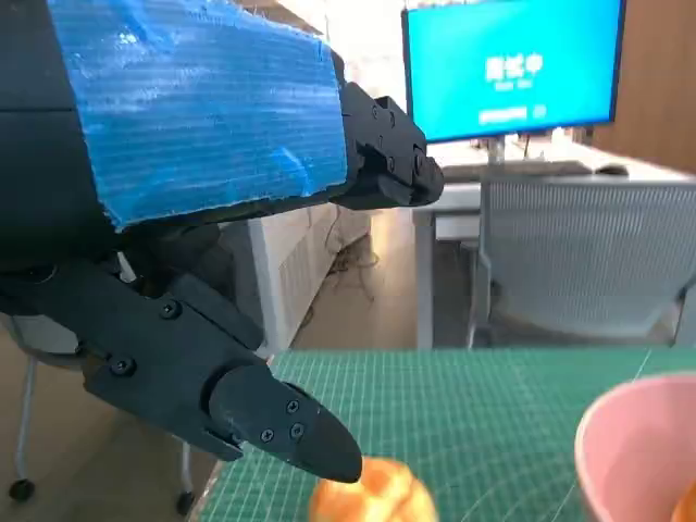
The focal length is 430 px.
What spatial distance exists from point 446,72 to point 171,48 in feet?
3.894

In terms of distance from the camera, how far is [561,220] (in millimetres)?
939

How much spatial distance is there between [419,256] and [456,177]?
1.310 ft

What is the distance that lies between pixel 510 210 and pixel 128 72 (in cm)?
101.5

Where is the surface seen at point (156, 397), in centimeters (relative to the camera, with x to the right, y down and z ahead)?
(-3.6, 2.5, 7.9)

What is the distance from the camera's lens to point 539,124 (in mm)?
1152

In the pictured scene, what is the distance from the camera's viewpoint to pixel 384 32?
9.853 feet

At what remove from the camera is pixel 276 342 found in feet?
5.634

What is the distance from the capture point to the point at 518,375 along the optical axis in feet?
1.374

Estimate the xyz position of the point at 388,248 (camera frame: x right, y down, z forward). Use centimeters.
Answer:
(31.0, -11.2, 315.0)

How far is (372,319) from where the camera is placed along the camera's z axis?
209.6 cm

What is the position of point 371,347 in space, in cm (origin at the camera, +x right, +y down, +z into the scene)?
(10.6, 36.1, 184.2)

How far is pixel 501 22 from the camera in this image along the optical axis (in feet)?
3.548

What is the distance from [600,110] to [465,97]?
0.378 m

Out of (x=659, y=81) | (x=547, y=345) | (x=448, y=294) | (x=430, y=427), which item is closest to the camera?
(x=430, y=427)

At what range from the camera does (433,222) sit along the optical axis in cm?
119.6

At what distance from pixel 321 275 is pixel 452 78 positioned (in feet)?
4.723

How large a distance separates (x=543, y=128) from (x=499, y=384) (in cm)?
98.0

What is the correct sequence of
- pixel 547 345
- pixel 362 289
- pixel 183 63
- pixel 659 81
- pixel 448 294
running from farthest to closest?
1. pixel 659 81
2. pixel 362 289
3. pixel 448 294
4. pixel 547 345
5. pixel 183 63

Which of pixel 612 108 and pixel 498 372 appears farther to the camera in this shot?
pixel 612 108

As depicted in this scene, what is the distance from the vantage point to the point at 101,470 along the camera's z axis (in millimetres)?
1271

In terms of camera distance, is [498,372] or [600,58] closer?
[498,372]
